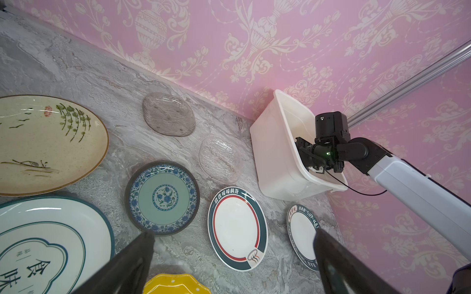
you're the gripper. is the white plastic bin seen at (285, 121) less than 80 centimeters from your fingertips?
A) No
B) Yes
B)
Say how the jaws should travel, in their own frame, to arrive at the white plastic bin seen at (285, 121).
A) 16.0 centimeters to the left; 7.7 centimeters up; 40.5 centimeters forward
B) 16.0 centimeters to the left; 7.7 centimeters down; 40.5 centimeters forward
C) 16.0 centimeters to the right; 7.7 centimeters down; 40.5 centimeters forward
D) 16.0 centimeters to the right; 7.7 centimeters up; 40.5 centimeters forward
C)
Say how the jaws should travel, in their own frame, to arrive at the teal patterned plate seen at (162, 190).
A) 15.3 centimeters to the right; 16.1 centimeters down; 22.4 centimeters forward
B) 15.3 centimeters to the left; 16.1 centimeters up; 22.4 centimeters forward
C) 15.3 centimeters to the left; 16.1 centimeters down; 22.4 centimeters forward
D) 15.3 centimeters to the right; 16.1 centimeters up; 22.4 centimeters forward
C)
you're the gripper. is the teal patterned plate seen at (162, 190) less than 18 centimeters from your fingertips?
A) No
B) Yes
A)
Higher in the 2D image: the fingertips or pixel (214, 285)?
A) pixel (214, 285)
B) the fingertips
B)
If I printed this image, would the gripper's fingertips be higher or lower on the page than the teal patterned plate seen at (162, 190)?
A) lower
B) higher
A)
